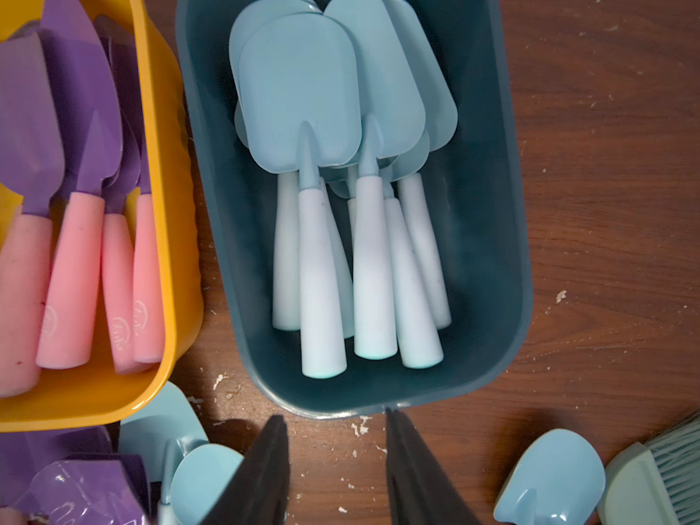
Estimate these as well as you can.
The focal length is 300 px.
[request] Is the dark teal box at (490, 204) on the gripper's line, within 2 inches? Write 1 for yes and 0 for no.
[reply] 0
[request] How far forward along the gripper's axis does the dark teal box at (490, 204) sit relative to the gripper's fingertips? A rough figure will do. Write numbers in words.
[reply] five inches
